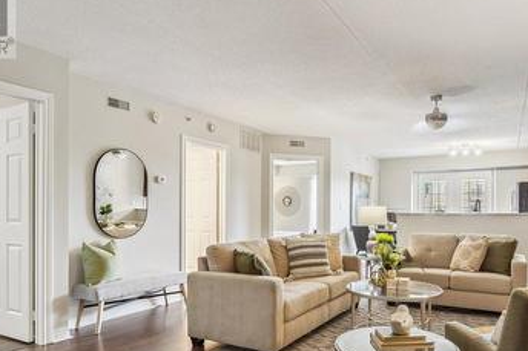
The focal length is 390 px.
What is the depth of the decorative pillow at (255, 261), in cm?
333.4
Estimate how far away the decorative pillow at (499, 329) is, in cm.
188.0
